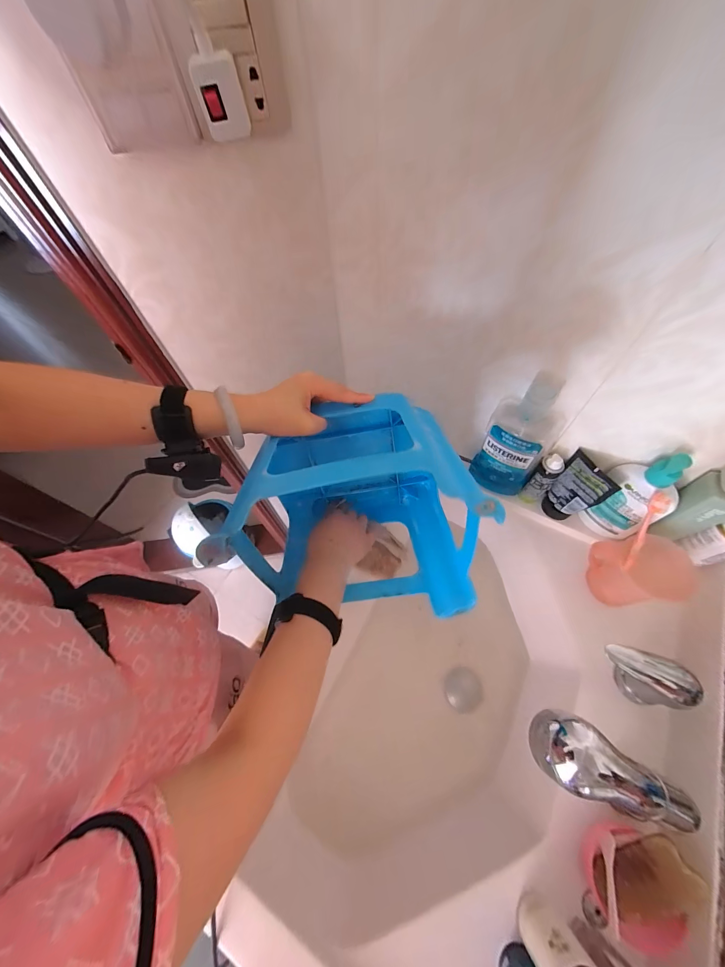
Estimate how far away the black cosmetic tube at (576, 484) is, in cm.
49.5
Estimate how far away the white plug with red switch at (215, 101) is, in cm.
27.8
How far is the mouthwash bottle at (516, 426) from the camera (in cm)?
48.6
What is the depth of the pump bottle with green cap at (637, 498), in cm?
45.0
